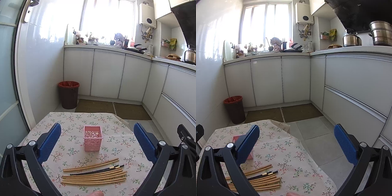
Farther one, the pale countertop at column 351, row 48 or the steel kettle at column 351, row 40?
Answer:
The steel kettle
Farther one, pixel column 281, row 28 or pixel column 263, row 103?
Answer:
Pixel column 281, row 28
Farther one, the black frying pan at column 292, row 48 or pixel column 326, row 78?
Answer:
The black frying pan at column 292, row 48
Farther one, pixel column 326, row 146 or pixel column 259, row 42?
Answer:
Pixel column 259, row 42
